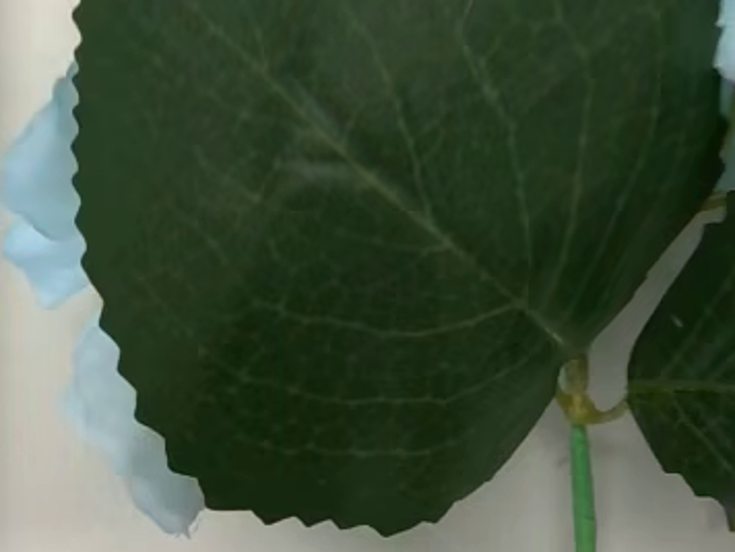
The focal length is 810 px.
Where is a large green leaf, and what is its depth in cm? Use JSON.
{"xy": [358, 180], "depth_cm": 9.6}
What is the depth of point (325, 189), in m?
0.10
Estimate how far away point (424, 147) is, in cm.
9.5
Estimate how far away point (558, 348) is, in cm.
11.8
